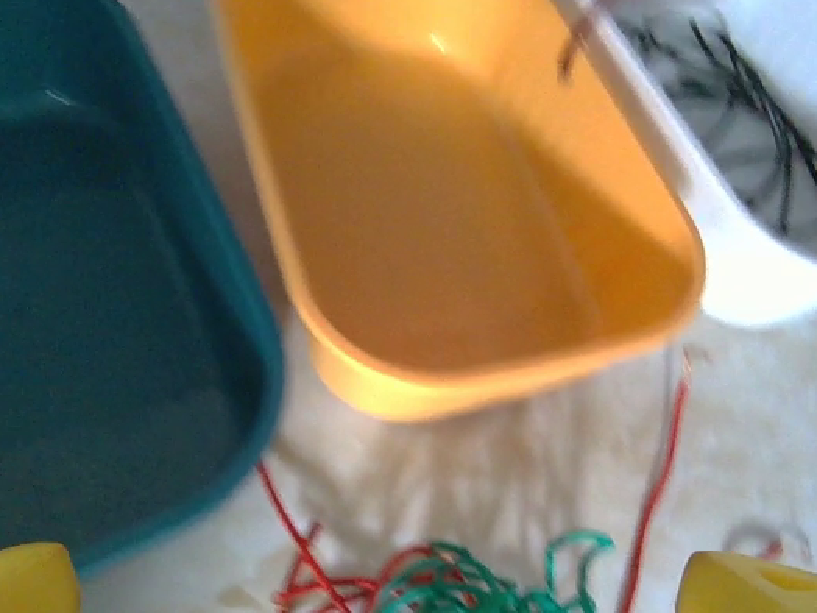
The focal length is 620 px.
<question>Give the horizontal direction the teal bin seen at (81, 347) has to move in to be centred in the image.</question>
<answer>right</answer>
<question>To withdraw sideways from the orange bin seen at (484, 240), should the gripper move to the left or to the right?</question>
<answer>left</answer>
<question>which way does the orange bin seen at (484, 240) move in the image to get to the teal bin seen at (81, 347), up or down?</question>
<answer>down</answer>
